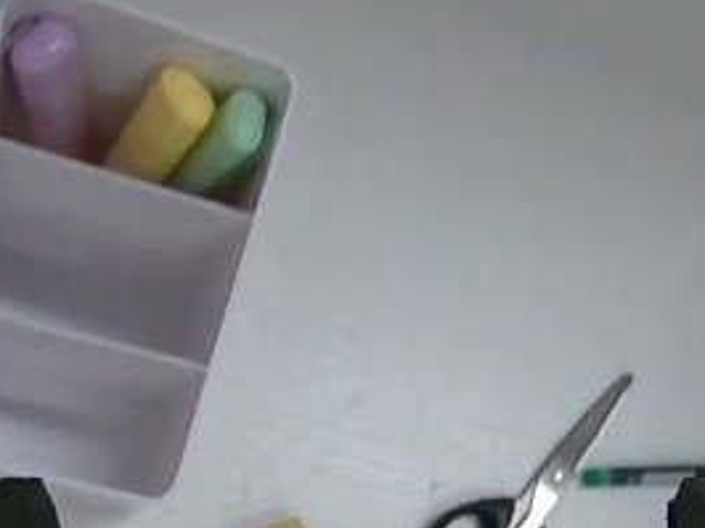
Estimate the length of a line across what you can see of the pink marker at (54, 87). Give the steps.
Real span ≈ 2.4 cm
Opposite edges: (17, 93), (85, 83)
Apparent span = √((85 - 17)² + (93 - 83)²) = 69 px
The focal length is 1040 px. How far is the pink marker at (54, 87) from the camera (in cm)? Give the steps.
Distance from the camera = focal length × real span / apparent span = 1040 × 2.4 / 69 = 36.2 cm
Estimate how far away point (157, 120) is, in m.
0.359
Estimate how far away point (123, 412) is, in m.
0.424
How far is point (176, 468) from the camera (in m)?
0.371
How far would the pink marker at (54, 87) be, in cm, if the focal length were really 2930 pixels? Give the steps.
Distance from the camera = focal length × real span / apparent span = 2930 × 2.4 / 69 = 101.9 cm
